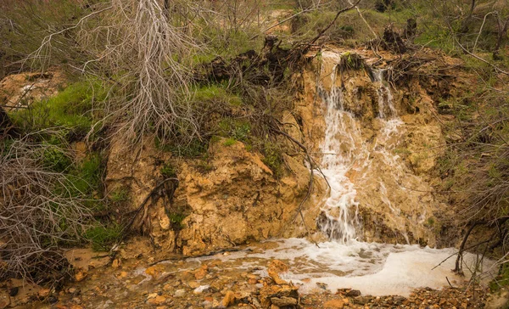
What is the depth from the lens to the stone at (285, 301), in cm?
439.5
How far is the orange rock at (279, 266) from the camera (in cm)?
538.7
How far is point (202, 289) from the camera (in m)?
4.86
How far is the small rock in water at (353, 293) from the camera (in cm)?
482.4
